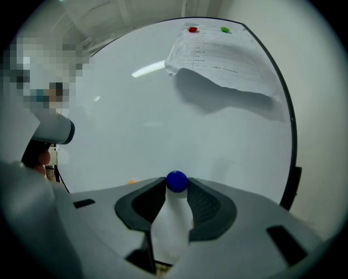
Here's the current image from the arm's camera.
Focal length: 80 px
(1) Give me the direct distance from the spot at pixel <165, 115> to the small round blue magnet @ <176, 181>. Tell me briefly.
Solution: Best guess: 9.2cm.
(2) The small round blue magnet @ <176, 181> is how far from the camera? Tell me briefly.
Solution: About 10.2cm.
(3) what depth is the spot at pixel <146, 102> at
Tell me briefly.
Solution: It's about 12.9cm away.
